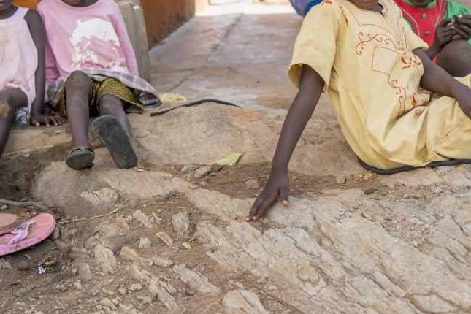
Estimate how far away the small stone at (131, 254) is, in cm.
215.4
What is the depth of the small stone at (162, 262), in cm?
206.4
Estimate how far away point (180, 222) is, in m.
2.285
